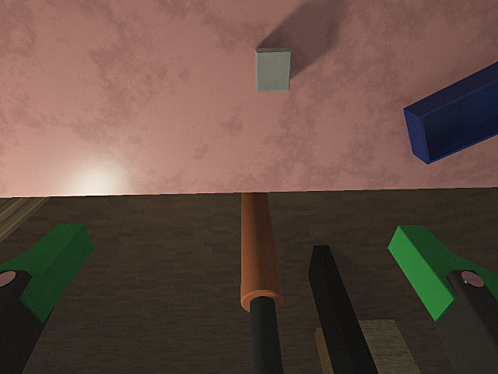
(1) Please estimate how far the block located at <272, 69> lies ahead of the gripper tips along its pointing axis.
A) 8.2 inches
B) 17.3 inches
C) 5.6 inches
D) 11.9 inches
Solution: A
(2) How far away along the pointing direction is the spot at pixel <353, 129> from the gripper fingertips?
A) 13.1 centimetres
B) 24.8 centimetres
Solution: B
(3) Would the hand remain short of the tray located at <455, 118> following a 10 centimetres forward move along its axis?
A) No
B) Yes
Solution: B
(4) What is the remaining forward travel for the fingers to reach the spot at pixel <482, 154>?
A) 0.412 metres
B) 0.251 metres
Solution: B
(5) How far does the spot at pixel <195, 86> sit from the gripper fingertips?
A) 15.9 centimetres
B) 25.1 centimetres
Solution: B
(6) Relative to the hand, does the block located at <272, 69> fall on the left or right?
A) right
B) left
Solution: A
